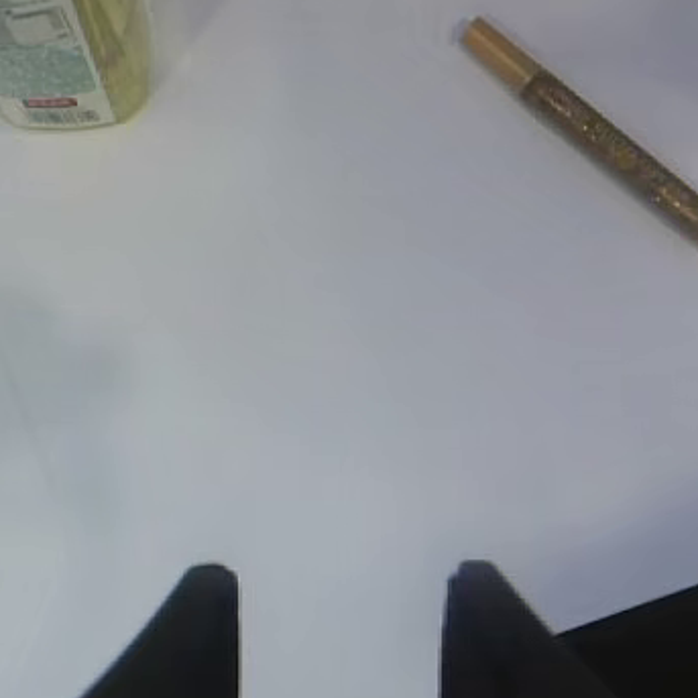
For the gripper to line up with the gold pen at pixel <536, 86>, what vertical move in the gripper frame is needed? Looks like 3.6cm up.
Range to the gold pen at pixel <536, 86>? Roughly 38.5cm from the viewpoint.
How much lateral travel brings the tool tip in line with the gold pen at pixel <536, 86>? About 7.8cm to the right.
